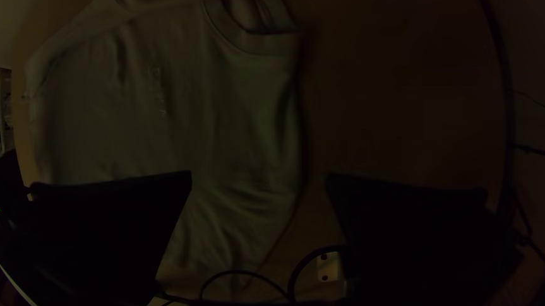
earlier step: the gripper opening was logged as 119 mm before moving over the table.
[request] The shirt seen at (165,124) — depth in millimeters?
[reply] Roughly 223 millimetres.
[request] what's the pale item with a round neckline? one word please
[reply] shirt
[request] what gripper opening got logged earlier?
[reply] the gripper opening was logged as 119 mm.
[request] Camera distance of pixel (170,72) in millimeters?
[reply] Roughly 208 millimetres.
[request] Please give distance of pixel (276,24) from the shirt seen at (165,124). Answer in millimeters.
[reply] Roughly 162 millimetres.
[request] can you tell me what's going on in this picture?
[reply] it's a very dark view of a light-coloured shirt laid on a brownish surface, with two black gripper jaws and some dark cables near the bottom.
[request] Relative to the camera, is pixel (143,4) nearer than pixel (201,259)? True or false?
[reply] True.
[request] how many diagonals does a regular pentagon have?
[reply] five diagonals
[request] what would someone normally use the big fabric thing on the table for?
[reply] it's normally worn on the upper body as clothing.
